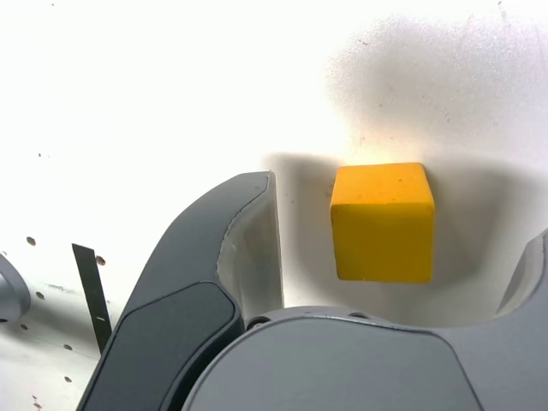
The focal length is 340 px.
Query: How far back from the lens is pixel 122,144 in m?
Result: 0.20
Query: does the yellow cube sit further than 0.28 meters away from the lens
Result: no
